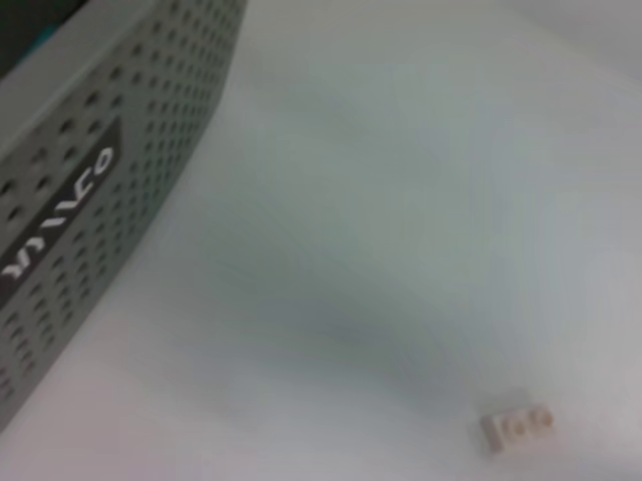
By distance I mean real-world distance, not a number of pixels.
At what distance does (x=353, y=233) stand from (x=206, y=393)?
0.365 feet

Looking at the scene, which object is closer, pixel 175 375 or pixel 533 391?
pixel 175 375

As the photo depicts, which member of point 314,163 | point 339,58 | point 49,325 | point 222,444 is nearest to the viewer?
point 49,325

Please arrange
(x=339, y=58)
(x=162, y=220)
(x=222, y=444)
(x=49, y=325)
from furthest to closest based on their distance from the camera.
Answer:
(x=339, y=58) → (x=162, y=220) → (x=222, y=444) → (x=49, y=325)

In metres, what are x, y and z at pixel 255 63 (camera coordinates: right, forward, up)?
(-0.034, 0.354, 0.105)

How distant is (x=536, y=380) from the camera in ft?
0.994

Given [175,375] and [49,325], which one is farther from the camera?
[175,375]

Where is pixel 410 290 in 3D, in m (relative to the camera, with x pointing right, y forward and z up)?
(0.048, 0.307, -0.023)

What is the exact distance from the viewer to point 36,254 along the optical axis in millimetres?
161

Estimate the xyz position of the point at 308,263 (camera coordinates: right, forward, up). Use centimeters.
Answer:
(-0.3, 29.7, -0.9)

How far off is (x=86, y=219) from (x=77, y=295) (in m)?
0.038

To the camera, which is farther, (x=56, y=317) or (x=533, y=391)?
(x=533, y=391)

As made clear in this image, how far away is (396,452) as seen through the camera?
264 mm

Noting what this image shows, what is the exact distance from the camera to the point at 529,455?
282 mm

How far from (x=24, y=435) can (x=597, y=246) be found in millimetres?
311

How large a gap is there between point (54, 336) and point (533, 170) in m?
0.288

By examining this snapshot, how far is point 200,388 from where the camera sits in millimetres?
252

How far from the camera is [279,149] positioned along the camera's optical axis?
12.86 inches

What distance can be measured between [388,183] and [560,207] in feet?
0.361

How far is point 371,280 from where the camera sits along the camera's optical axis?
30.3cm

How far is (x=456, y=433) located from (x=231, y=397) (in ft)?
0.339

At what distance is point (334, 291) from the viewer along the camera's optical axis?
294mm

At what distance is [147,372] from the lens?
24.9cm
